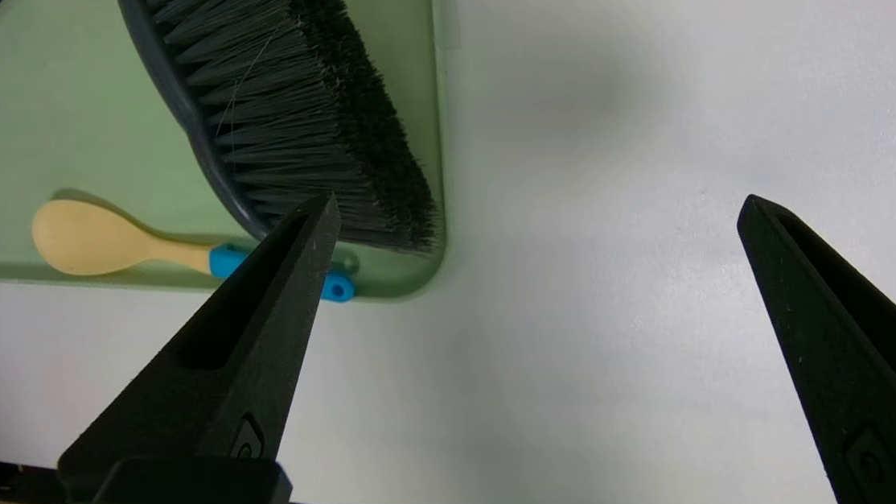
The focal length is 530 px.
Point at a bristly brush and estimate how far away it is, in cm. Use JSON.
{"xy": [267, 80], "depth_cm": 18.7}
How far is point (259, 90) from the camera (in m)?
0.19
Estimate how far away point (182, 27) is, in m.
0.19
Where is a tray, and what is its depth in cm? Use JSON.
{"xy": [78, 136], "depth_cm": 26.4}
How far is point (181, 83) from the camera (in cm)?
19.7
